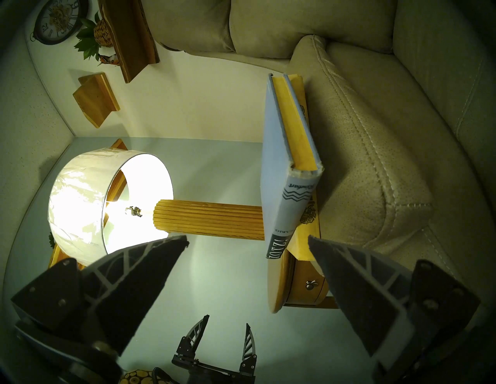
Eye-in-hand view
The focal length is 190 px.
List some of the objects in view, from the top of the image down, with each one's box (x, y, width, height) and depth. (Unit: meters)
wooden wall shelf: [98, 0, 62, 83], 0.818 m
green potted plant: [74, 12, 39, 49], 0.686 m
wooden wall shelf: [73, 72, 47, 56], 1.080 m
table lamp: [48, 139, 216, 127], 0.488 m
wooden side table: [267, 250, 71, 63], 0.430 m

